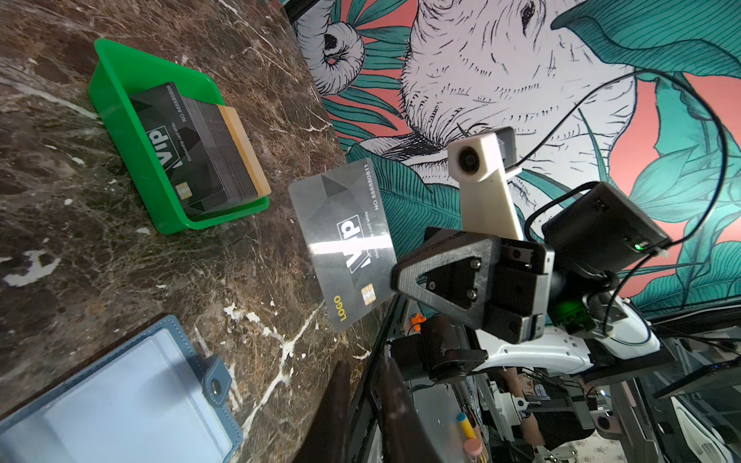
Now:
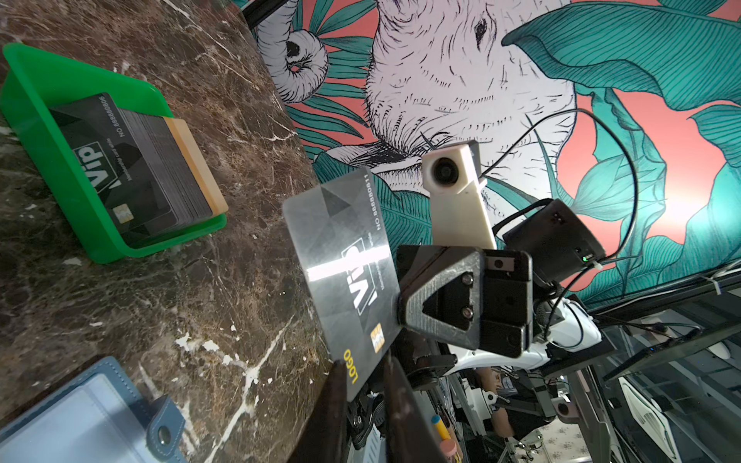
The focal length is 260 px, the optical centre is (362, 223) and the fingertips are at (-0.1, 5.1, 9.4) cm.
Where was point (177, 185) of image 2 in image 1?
[228, 167]
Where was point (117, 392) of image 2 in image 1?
[178, 347]
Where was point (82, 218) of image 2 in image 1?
[152, 193]
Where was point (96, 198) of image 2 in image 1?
[164, 175]
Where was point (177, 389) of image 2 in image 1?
[225, 351]
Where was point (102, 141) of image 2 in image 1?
[168, 126]
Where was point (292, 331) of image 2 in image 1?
[324, 312]
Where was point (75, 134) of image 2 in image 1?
[147, 119]
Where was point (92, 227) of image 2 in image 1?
[160, 201]
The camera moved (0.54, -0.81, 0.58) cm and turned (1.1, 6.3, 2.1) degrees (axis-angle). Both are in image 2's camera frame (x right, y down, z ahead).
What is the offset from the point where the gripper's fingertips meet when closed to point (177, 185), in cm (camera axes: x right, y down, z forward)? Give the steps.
In image 1: (228, 167)
Lens distortion: small, but non-square pixels can throw off triangulation
Depth ≈ 20.1 cm
Right of the camera ≈ -14.3 cm
Down from the camera ≈ -2.7 cm
From the fingertips = (right, down, depth) - fingertips = (-14.3, -2.7, 20.1) - (-0.1, 5.1, 9.4) = (-14.2, -7.8, 10.7) cm
Between the fingers? no
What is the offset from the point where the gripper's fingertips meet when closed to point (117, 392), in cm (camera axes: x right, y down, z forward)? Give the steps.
In image 1: (178, 347)
Lens distortion: small
Without the rotation = (178, 347) rotated by (-1.1, -6.3, -2.1) degrees = (134, 373)
Shift in y = 373 - 392 = -19 px
Pixels from centre = 373 - 223 = 150 px
Depth = (focal length × move down - pixels from centre × move ahead) / shift = (260 × (-0.81) - 150 × 0.58) / (-19) = (-210.6 - 87) / (-19) = -297.6 / (-19) = 15.7 cm
Right of the camera ≈ -14.8 cm
Down from the camera ≈ 9.6 cm
From the fingertips = (right, down, depth) - fingertips = (-14.8, 9.6, 15.7) - (-0.1, 5.1, 9.4) = (-14.7, 4.5, 6.3) cm
Between the fingers? no
